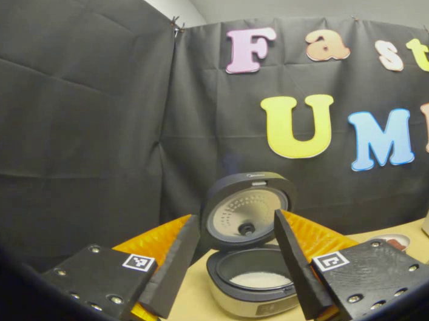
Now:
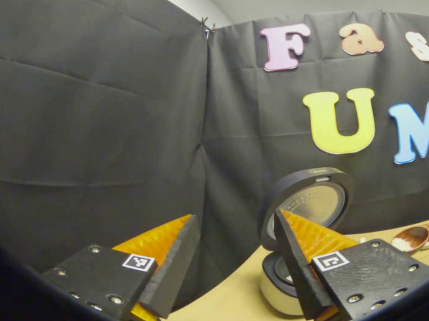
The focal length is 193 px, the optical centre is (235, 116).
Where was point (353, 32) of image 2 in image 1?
[320, 38]
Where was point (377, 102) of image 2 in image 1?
[337, 109]
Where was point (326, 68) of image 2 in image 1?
[288, 72]
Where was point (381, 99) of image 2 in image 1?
[342, 106]
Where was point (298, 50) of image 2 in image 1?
[262, 54]
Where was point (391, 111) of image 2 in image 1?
[350, 118]
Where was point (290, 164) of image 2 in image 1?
[244, 166]
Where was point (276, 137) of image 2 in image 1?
[232, 139]
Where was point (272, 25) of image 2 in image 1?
[239, 28]
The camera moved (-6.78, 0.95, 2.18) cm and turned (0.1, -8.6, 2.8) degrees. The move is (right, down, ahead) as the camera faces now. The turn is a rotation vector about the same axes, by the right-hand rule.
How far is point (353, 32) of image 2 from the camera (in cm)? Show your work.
Same point in image 1: (320, 38)
Lens distortion: too large to triangulate
Estimated depth ~ 86.9 cm
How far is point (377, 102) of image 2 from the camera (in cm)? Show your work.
Same point in image 1: (337, 109)
Lens distortion: too large to triangulate
Estimated depth ~ 72.4 cm
